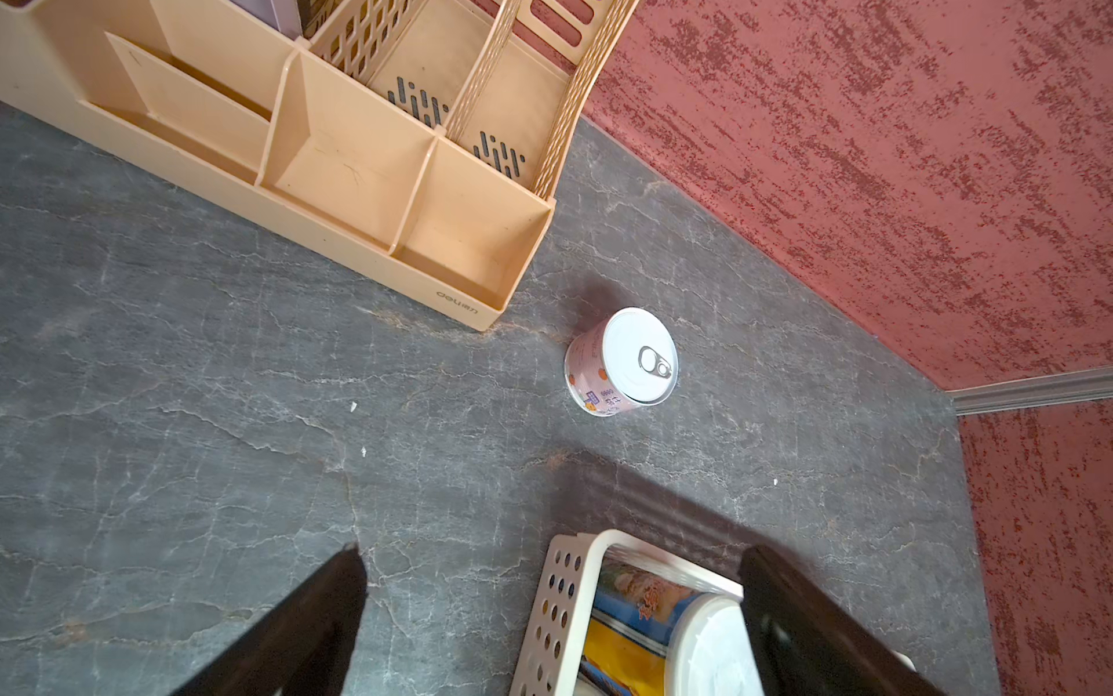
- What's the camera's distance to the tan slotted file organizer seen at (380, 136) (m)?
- Depth: 0.25 m.
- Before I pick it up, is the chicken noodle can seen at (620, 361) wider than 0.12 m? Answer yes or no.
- no
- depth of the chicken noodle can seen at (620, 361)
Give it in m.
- 0.30 m, roughly.
